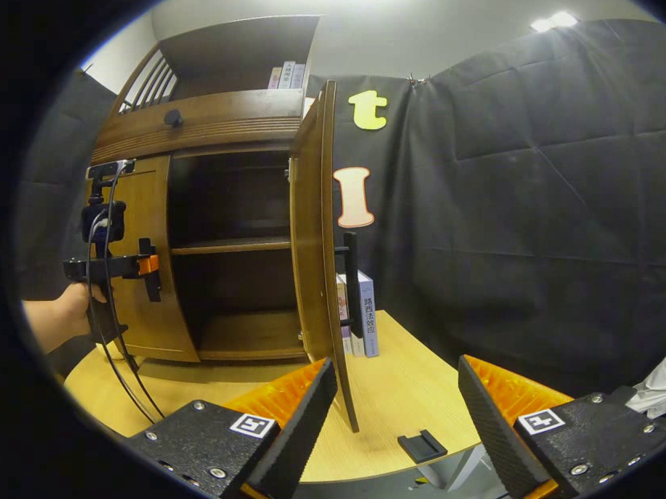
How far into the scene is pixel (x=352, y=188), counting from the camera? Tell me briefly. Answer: Maybe 1.248 m.
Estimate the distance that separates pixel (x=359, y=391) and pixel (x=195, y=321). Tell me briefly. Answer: About 0.597 m apart.
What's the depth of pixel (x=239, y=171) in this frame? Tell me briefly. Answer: Estimated at 0.755 m.
